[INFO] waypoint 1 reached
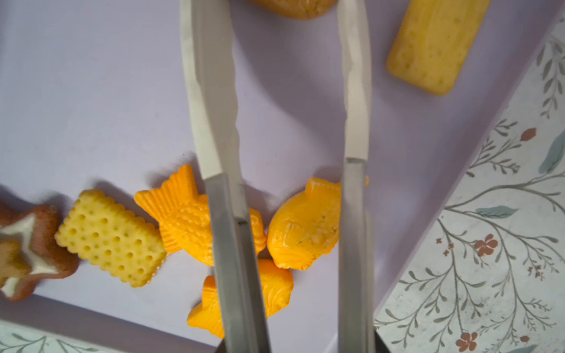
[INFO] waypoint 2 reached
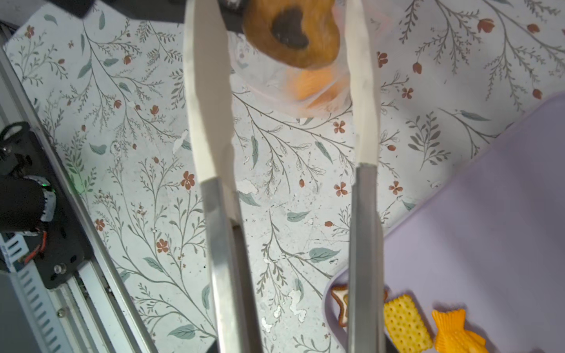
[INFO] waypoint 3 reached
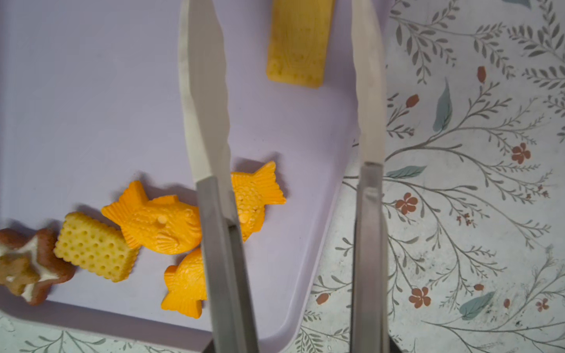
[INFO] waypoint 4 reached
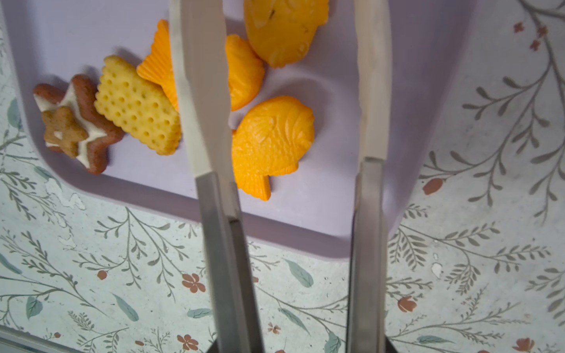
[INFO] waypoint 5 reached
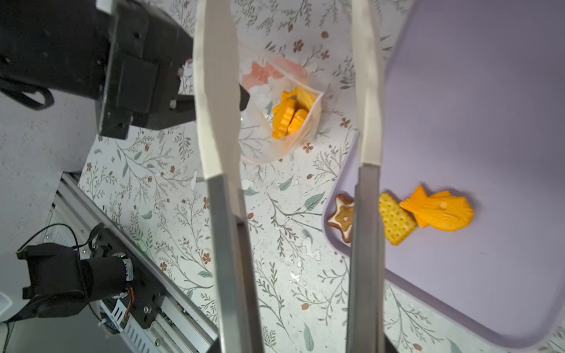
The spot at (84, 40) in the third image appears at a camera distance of 17.5 centimeters.
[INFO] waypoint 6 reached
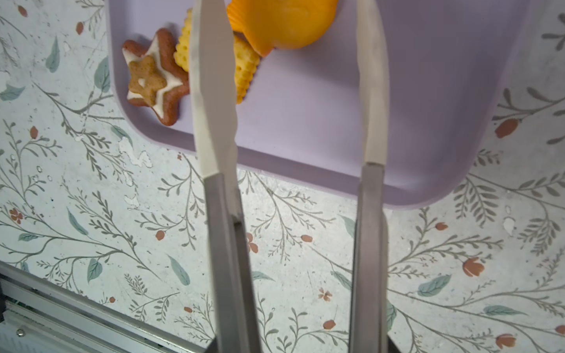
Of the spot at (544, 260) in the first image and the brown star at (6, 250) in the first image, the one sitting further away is the spot at (544, 260) in the first image.
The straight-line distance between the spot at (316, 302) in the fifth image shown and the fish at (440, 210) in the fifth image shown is 17.0 centimeters.
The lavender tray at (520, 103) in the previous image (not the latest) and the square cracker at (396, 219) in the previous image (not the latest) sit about 15.4 centimeters from each other.
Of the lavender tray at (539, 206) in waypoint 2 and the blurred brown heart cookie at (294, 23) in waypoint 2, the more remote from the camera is the lavender tray.
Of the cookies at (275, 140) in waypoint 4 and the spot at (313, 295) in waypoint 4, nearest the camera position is the cookies at (275, 140) in waypoint 4.
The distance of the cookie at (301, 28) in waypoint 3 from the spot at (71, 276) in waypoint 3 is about 21.8 centimeters.
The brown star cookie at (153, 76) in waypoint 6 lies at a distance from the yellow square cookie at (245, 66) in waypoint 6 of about 5.8 centimeters.
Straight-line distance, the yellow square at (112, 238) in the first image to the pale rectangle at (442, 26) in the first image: 18.4 centimeters.
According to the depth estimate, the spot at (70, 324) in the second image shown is 33.3 centimeters from the camera.
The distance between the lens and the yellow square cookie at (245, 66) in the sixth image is 15.5 centimeters.
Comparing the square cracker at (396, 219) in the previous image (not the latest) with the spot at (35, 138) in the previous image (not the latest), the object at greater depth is the spot at (35, 138) in the previous image (not the latest).
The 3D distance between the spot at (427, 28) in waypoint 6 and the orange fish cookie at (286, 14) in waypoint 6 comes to 7.2 centimeters.
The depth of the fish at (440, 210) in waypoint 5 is 24.1 centimeters.
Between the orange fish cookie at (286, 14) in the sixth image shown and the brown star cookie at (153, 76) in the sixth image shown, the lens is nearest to the orange fish cookie.
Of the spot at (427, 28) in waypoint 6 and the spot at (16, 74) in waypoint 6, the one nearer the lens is the spot at (427, 28) in waypoint 6.
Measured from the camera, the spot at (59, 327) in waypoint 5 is 56.7 centimeters away.
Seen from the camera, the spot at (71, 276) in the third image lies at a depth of 19.0 centimeters.
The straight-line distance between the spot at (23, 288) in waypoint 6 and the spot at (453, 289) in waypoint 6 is 43.6 centimeters.
